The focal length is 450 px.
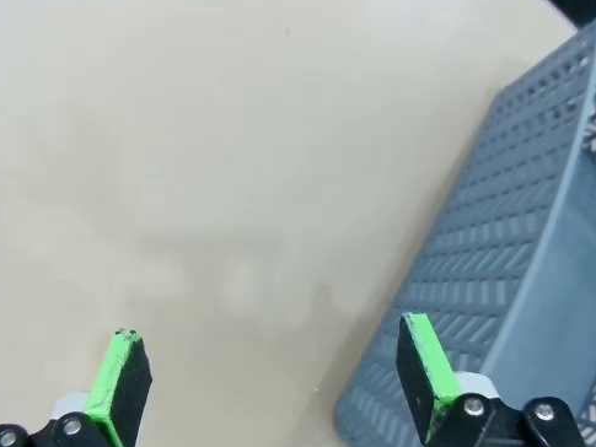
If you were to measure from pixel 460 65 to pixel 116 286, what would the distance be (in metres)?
0.276

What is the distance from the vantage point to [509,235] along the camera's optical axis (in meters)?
0.185

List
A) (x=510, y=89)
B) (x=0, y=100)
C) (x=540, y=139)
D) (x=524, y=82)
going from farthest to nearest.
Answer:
1. (x=510, y=89)
2. (x=524, y=82)
3. (x=0, y=100)
4. (x=540, y=139)

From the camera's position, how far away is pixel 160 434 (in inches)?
9.15

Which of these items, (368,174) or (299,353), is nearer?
(299,353)

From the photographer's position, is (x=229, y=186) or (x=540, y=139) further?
(x=229, y=186)

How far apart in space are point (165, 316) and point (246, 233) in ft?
0.217

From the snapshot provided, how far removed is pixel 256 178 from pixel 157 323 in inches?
3.97

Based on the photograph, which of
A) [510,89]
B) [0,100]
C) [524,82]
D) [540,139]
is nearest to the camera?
[540,139]

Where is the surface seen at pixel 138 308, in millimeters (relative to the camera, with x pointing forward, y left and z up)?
(239, 90, -48)

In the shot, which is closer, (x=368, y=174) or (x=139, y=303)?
(x=139, y=303)

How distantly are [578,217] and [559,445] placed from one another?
0.291 meters

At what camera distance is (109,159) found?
0.244 metres

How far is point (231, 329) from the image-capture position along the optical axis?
0.248 meters

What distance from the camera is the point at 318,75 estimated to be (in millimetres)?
277

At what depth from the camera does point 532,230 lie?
0.553 ft

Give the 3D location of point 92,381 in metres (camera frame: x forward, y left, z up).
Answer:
(0.228, 0.117, -0.090)

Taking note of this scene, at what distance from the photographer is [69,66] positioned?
0.244m

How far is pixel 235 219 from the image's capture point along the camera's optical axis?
25.6 centimetres

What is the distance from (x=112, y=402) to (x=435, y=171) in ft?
0.807

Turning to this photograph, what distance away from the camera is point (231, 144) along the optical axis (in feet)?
0.853

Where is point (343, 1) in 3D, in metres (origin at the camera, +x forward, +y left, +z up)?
(0.287, -0.033, 0.155)

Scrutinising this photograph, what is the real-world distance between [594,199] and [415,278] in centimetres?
19.0
